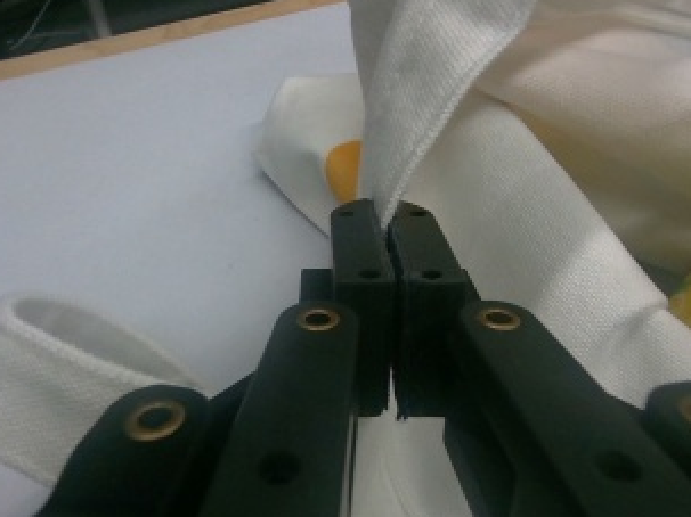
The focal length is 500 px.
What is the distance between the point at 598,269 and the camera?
10.5 centimetres

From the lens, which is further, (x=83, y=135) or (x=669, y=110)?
(x=83, y=135)

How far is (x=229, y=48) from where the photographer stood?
299mm

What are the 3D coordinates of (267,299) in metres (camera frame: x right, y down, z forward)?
(-0.028, 0.015, 0.182)

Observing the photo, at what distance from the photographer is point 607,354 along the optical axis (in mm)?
112

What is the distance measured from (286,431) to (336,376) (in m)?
0.011

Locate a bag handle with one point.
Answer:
(55, 379)

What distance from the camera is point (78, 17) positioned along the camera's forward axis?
4.914 feet

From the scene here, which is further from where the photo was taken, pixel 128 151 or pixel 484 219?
pixel 128 151

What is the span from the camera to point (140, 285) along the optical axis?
181mm

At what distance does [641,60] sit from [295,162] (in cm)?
12.2

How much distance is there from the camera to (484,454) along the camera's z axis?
69 millimetres

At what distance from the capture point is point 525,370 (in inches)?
2.50

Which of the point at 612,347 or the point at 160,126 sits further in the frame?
the point at 160,126

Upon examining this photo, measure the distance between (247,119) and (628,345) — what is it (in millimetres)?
204

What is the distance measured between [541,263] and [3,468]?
15.3 centimetres

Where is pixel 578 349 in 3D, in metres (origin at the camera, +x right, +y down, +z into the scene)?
(0.053, 0.021, 0.112)

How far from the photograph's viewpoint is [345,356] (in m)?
0.067
